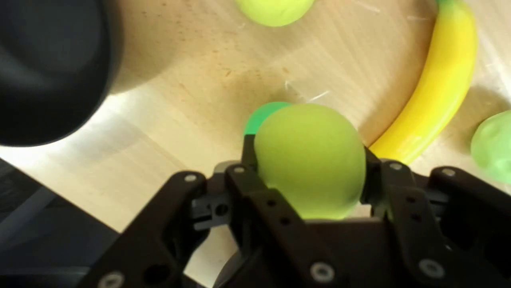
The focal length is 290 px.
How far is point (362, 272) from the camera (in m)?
0.07
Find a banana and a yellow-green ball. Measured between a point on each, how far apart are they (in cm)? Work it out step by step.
Banana: at (443, 92), depth ≈ 22.6 cm
Yellow-green ball: at (309, 180), depth ≈ 13.5 cm
Difference across the image ≈ 13.3 cm
Depth difference = 22.6 − 13.5 = 9.1 cm
Total distance = √(difference across the image² + depth difference²) = √(13.3² + 9.1²) = 16.1 cm
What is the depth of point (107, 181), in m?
0.31
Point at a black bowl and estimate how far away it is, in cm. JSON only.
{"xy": [48, 113], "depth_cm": 26.1}
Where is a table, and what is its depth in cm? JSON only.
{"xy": [200, 72], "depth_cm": 26.3}
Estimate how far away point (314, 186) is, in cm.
13.5
